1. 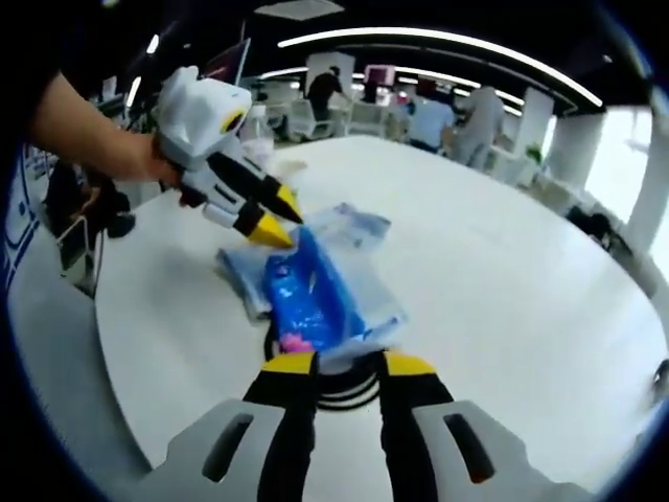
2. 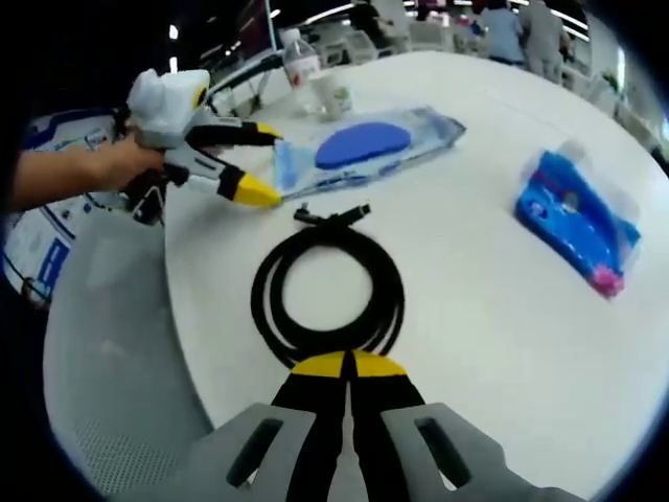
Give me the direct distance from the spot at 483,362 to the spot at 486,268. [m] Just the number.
0.06
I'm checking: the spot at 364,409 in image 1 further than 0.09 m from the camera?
Yes.
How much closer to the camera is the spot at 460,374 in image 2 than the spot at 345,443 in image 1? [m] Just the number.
0.02
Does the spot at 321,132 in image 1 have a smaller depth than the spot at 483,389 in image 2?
No.
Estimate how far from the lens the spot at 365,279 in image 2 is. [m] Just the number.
0.15
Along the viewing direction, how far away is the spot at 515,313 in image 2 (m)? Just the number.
0.11
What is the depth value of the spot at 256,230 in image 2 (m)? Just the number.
0.21
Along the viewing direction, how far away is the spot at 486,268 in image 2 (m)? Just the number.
0.13
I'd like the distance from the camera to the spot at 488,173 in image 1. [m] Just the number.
2.32
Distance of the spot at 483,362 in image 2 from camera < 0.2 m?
Yes.
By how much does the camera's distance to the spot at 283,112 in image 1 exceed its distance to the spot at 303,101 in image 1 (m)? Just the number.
0.78
